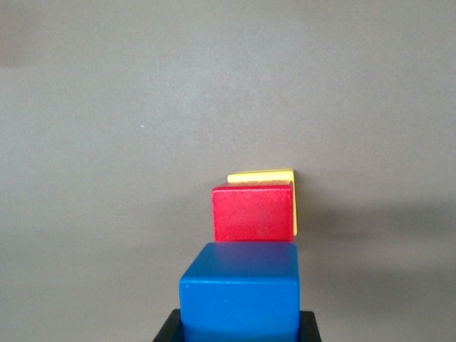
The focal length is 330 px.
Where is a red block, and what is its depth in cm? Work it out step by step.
Position in the image: (250, 213)
Edges: (212, 212), (292, 212)
Apparent size = 292 − 212 = 80 px
Real size ≈ 4.7 cm
Depth = focal length × real size / apparent size = 330 × 4.7 / 80 = 19.4 cm
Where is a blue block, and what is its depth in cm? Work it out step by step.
Position in the image: (239, 289)
Edges: (181, 312), (298, 312)
Apparent size = 298 − 181 = 117 px
Real size ≈ 5.0 cm
Depth = focal length × real size / apparent size = 330 × 5.0 / 117 = 14.1 cm
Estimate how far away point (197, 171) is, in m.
0.301
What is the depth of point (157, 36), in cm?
28.5
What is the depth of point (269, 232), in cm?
19.2
